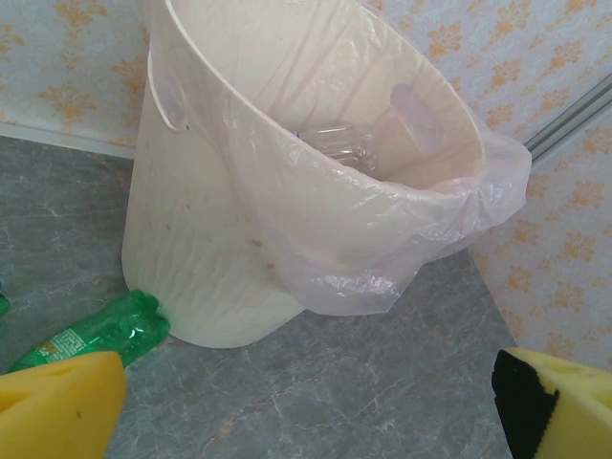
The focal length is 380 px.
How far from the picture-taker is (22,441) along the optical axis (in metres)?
0.064

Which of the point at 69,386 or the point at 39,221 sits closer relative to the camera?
the point at 69,386

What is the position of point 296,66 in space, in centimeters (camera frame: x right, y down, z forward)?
(-0.5, -17.6, 40.1)

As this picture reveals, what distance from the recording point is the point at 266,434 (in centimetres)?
38.4

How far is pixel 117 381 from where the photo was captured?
3.66 inches

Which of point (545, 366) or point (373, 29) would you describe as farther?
point (373, 29)

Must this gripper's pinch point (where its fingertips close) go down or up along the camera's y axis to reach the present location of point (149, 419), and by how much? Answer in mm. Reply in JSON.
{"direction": "down", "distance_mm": 139}

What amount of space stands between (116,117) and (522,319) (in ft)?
2.610

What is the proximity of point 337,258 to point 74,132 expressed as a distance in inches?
17.61

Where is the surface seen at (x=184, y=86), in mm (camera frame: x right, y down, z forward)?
(-61, -75, 195)

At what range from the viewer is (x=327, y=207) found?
7.37 inches

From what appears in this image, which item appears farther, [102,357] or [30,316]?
[30,316]

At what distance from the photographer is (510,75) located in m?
0.586

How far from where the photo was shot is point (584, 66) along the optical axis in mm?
603

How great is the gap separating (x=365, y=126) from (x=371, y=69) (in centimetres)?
5.9

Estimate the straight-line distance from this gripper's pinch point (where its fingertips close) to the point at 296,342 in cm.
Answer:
38.4

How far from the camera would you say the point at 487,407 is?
1.814ft

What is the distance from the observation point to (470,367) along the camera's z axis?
0.586 m

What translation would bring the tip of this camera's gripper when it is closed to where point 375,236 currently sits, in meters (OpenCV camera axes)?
(0.038, -0.031, 0.106)

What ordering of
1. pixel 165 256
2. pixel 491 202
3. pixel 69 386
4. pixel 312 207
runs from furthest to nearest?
pixel 165 256 > pixel 491 202 > pixel 312 207 > pixel 69 386

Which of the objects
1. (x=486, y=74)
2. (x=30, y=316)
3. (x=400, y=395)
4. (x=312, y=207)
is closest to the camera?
(x=312, y=207)

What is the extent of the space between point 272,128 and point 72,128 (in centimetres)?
43.3

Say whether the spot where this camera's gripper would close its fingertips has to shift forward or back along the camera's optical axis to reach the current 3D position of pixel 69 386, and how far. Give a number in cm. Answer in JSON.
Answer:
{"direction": "back", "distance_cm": 1.8}

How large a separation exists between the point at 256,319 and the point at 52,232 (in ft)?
0.799

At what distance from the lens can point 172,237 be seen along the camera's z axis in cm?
28.0

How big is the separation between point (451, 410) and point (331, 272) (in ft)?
1.381

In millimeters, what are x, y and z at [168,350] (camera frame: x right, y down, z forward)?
(-136, 124, 385)
